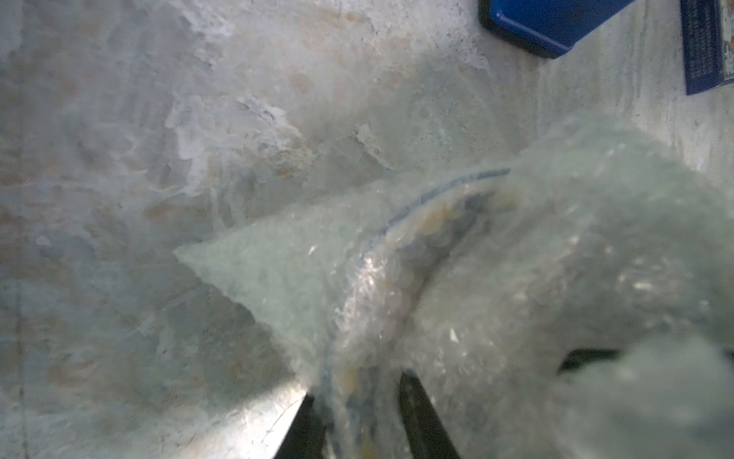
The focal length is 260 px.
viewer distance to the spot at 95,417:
89 mm
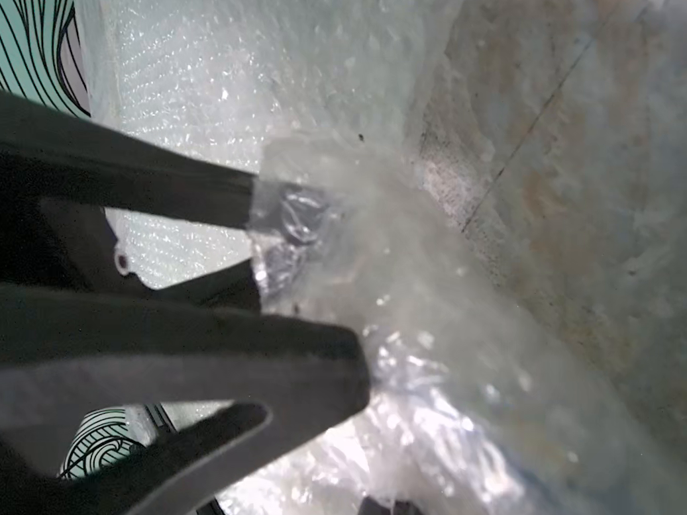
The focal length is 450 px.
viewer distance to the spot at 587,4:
86 mm
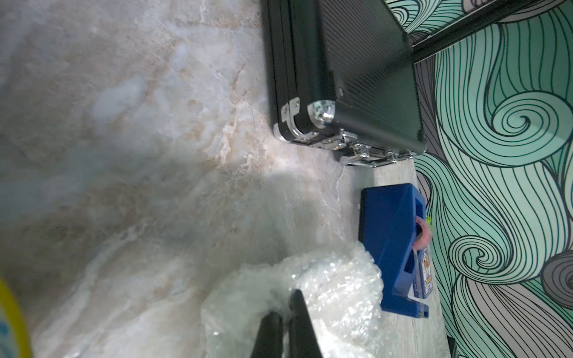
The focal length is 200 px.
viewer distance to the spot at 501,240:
469 mm
